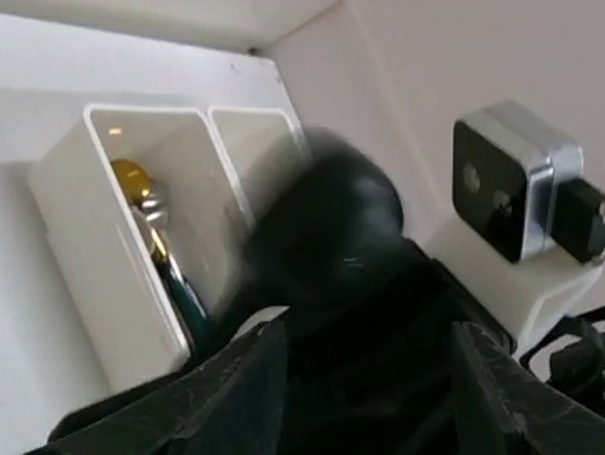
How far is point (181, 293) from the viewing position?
616 mm

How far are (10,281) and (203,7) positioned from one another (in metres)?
0.403

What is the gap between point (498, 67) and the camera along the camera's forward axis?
81.9cm

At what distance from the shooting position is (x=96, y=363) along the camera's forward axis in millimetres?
535

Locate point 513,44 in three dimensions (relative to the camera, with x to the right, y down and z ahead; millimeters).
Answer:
(266, -230, 806)

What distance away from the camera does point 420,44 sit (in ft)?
2.839

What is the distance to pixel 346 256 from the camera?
0.204m

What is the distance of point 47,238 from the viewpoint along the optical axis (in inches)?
21.57

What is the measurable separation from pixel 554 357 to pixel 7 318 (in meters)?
0.393

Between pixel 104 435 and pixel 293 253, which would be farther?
pixel 293 253

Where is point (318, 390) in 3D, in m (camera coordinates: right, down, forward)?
(0.005, 0.049, 0.197)

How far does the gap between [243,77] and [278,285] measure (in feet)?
2.339

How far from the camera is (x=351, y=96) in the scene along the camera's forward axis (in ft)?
3.036

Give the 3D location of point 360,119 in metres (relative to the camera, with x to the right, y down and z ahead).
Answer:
(0.083, -0.150, 0.924)

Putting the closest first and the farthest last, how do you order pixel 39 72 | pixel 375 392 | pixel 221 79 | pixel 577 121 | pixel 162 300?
pixel 375 392
pixel 162 300
pixel 39 72
pixel 577 121
pixel 221 79

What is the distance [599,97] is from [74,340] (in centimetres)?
63.5

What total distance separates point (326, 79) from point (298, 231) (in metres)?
0.769

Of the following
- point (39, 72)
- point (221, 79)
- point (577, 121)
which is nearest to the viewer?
point (39, 72)

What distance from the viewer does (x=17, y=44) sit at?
605mm

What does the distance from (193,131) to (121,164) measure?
70 mm

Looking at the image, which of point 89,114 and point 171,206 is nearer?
point 89,114

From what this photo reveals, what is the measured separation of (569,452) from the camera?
0.068 meters

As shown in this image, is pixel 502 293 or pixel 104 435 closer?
pixel 104 435
